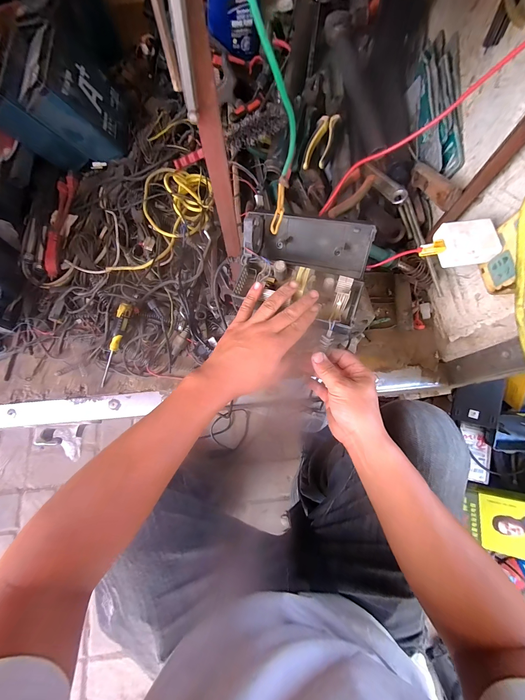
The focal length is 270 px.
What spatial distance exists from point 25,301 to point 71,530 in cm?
52.0

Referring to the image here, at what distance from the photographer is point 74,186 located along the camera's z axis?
23.72 inches

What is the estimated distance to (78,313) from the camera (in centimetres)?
55.4

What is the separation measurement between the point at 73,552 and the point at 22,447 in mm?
800

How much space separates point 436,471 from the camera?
31.3 centimetres

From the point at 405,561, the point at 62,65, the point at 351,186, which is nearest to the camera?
the point at 405,561

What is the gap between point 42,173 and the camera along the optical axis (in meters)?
0.590

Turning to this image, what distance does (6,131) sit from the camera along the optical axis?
0.537 metres

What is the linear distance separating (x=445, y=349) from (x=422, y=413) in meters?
0.225

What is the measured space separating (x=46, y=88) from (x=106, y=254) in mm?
290

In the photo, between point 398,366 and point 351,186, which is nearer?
point 351,186

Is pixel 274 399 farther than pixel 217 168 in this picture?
Yes

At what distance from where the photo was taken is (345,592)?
0.342 metres

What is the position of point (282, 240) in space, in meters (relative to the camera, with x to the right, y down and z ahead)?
(0.029, -0.156, 0.381)

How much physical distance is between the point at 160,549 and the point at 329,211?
21.16 inches

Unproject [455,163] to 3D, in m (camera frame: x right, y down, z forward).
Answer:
(0.309, -0.299, 0.426)

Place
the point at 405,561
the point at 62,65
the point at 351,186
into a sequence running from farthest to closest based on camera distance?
the point at 62,65
the point at 351,186
the point at 405,561

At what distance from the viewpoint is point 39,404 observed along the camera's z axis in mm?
510

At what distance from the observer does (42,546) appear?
21.6 cm

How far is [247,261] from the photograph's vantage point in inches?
14.99

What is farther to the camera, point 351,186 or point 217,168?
point 351,186

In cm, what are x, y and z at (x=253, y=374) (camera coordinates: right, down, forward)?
(-1.1, 2.8, 30.5)

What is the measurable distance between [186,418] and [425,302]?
1.673ft
